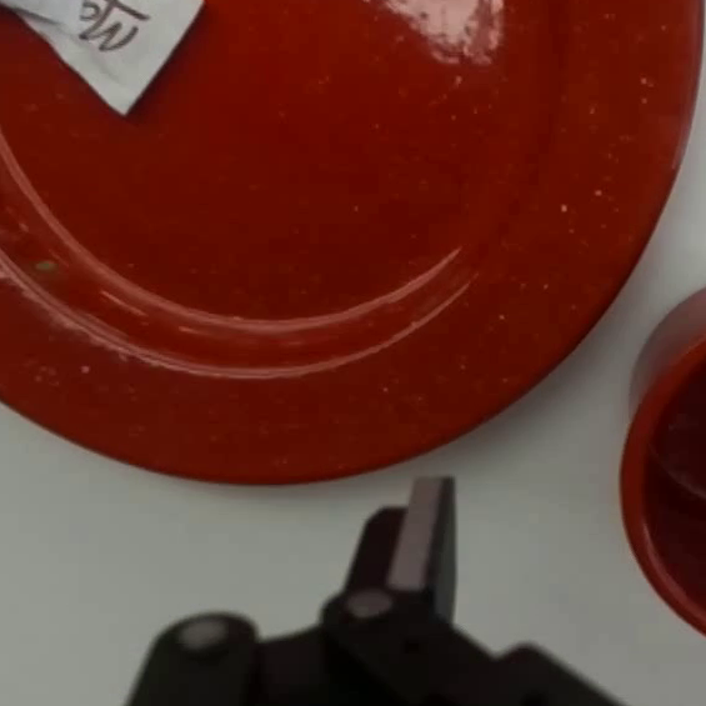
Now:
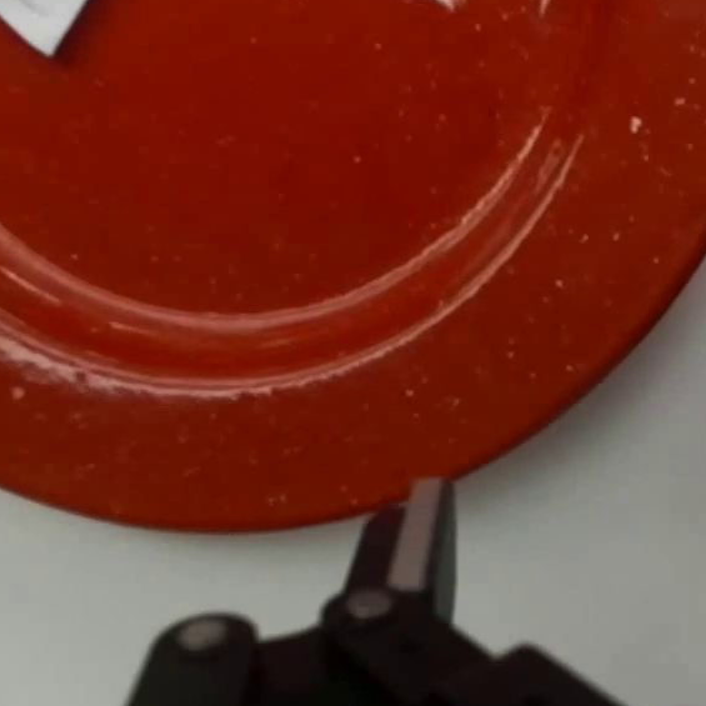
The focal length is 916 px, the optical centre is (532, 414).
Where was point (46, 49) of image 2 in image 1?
[121, 109]
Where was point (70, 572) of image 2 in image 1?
[114, 506]
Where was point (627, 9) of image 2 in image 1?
[563, 121]
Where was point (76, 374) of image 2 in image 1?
[132, 357]
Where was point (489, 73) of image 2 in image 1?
[459, 154]
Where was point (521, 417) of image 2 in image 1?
[468, 414]
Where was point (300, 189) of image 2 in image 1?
[311, 229]
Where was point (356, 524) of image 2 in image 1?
[339, 483]
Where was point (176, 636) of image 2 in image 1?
on the gripper
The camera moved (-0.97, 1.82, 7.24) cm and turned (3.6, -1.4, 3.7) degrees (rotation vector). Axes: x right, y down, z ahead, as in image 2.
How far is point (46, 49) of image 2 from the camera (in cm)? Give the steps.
Same point in image 1: (121, 109)
Lens distortion: small
With the camera's turn undone = (121, 109) rotated by (-3.6, 1.4, -3.7) degrees = (138, 200)
Parallax in y = 200 - 49 = 151 px
Pixels from centre = 200 - 414 = -214 px
Depth = (focal length · move down - pixels from centre · move ahead) / parallax = (916 · 1.82 - (-214) · 7.24) / 151 = (1667.12 - (-1549.36)) / 151 = 3216.48 / 151 = 21.3 cm
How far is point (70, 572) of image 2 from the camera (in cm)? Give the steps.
Same point in image 1: (114, 506)
Lens distortion: small
With the camera's turn undone = (114, 506) rotated by (-3.6, 1.4, -3.7) degrees = (146, 589)
Parallax in x = 146 - 70 = 76 px
Pixels from centre = 146 - 532 = -386 px
Depth = (focal length · move right - pixels from centre · move ahead) / parallax = (916 · (-0.97) - (-386) · 7.24) / 76 = (-888.52 - (-2794.64)) / 76 = 1906.12 / 76 = 25.1 cm
